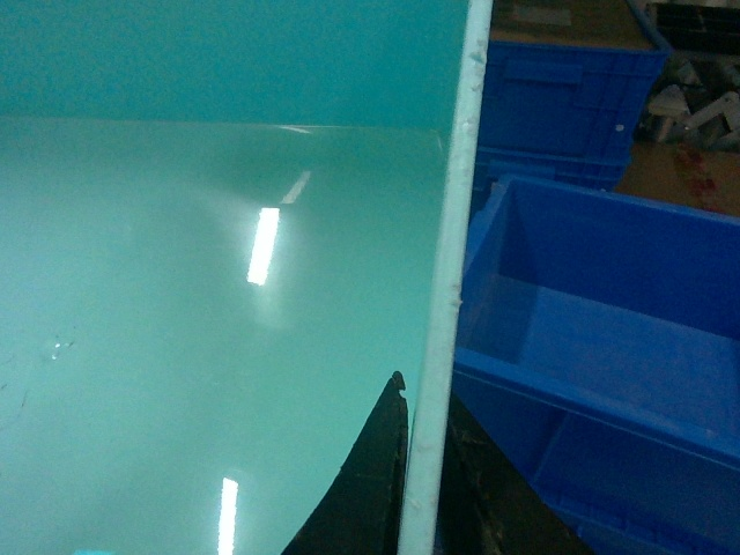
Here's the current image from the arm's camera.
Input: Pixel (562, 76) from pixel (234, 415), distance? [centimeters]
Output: 71.5 centimeters.
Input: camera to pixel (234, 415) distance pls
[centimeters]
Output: 15.8 centimeters.
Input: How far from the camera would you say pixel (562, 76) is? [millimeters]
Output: 686 millimeters.
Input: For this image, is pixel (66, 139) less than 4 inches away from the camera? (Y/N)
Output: N.
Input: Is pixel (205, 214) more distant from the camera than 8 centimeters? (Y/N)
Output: Y.
